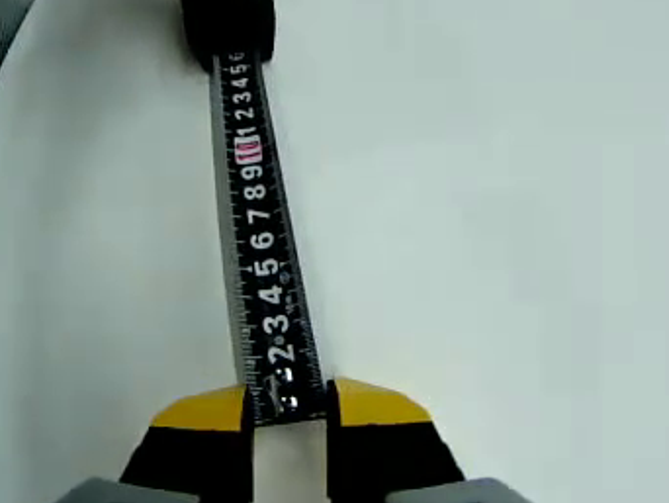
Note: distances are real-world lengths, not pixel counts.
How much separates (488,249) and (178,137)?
0.145 m

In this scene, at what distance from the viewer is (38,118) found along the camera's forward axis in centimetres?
18.0

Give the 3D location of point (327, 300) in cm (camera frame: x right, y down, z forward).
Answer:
(-0.2, 1.8, 15.1)

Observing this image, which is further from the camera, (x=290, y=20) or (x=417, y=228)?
(x=290, y=20)

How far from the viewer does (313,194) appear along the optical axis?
168 mm

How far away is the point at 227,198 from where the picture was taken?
0.503ft

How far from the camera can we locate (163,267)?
0.501 feet

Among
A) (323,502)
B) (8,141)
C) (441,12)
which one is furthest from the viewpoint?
(441,12)

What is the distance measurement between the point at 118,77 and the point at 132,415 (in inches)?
6.90

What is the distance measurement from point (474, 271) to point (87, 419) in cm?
16.0

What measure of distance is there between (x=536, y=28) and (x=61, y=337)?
317 mm

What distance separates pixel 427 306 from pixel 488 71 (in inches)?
5.40

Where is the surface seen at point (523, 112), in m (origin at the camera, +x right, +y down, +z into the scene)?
(0.100, -0.068, 0.191)

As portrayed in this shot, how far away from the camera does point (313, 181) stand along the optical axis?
170 mm

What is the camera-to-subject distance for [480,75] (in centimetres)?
20.0

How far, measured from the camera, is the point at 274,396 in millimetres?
120

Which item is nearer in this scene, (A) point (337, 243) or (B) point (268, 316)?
(B) point (268, 316)

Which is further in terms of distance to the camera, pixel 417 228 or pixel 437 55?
pixel 437 55

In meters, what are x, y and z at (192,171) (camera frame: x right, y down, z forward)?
(-0.062, -0.034, 0.170)

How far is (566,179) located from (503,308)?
0.076 m

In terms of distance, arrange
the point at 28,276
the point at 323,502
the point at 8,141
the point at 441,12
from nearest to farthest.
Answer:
the point at 323,502 → the point at 28,276 → the point at 8,141 → the point at 441,12

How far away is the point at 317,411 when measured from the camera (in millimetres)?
121

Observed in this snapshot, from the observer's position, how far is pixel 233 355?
141 millimetres
